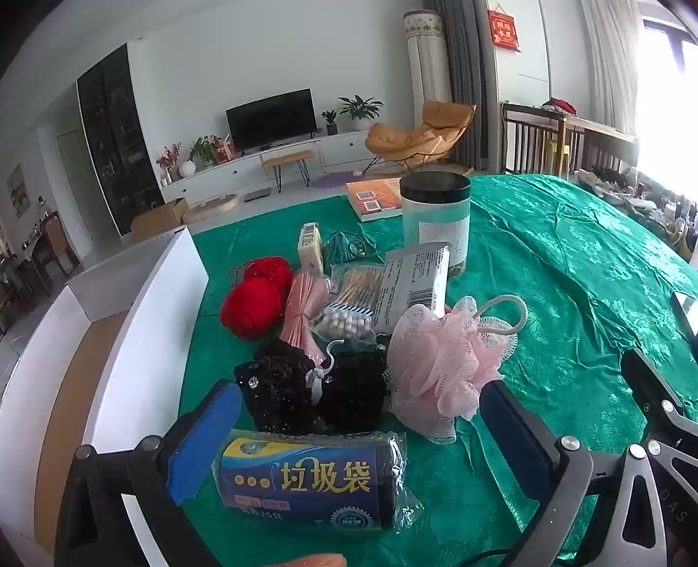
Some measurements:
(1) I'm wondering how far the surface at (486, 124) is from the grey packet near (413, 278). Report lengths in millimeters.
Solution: I'd say 2578 millimeters.
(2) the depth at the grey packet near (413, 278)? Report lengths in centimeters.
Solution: Looks like 26.8 centimeters.
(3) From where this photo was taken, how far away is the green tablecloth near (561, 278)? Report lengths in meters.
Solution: 0.289 meters or so.
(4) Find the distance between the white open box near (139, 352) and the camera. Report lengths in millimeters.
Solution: I'd estimate 189 millimeters.
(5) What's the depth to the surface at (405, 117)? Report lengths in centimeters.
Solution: About 254.6 centimeters.
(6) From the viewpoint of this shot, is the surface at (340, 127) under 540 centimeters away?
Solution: Yes
